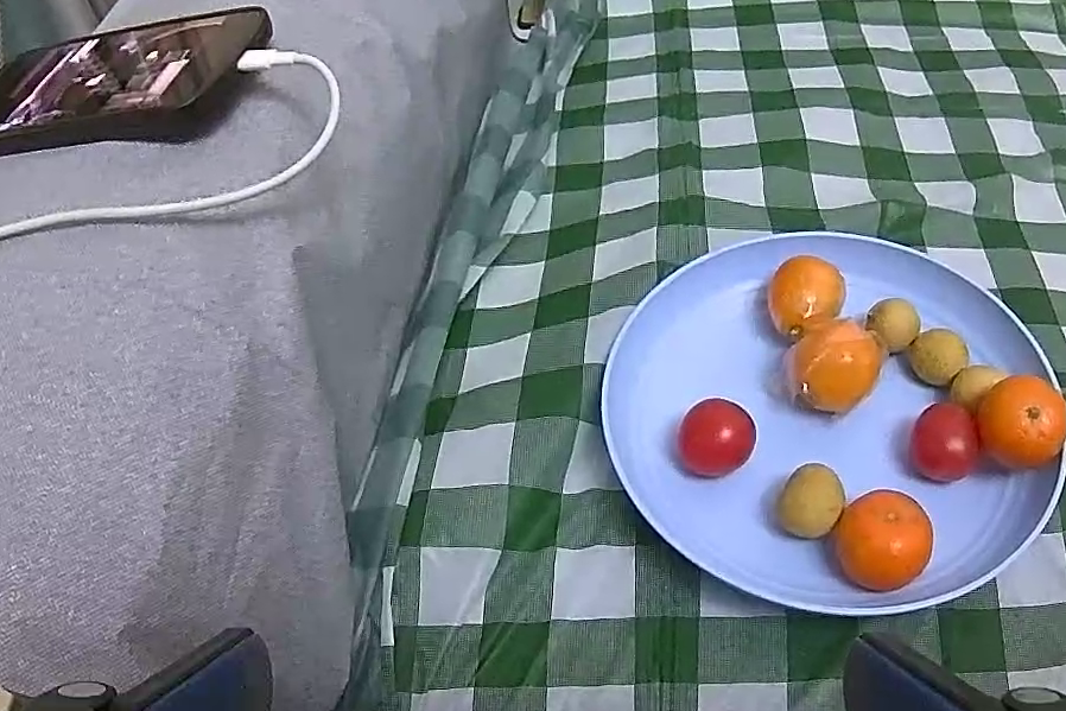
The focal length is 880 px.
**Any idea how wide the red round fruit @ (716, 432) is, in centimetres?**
3.1

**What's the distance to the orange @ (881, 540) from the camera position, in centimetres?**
30.2

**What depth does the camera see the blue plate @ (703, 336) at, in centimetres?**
39.1

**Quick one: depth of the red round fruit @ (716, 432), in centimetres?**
34.2

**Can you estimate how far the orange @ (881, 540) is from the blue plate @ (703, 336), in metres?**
0.131

